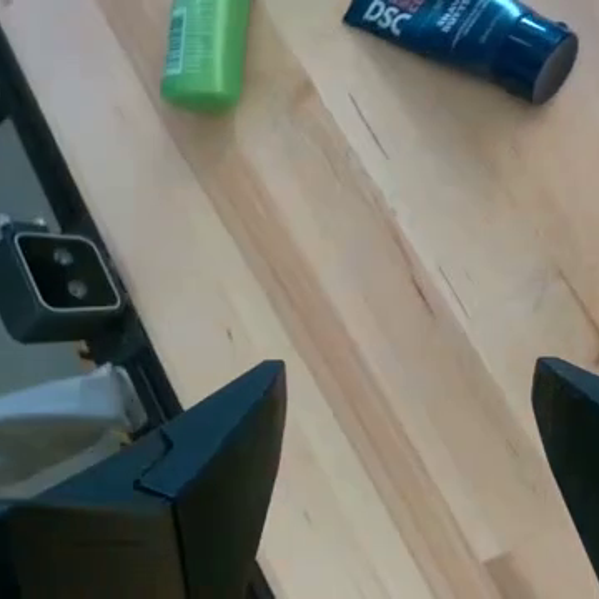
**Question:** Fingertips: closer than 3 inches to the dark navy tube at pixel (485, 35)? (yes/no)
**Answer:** no

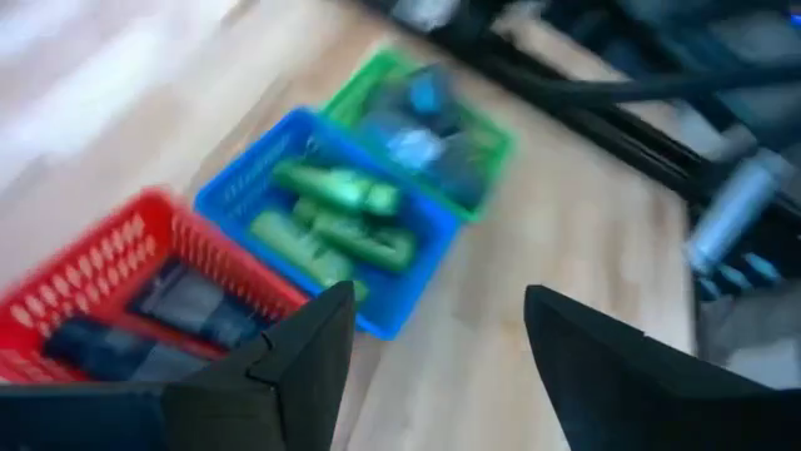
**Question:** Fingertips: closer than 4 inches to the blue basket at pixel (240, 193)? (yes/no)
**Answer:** no

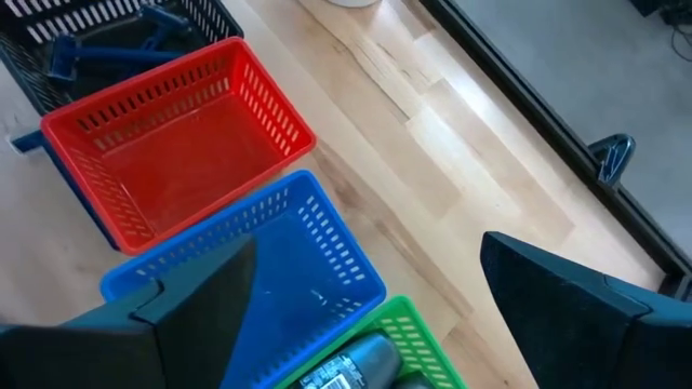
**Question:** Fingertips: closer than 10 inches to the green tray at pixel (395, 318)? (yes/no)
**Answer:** yes

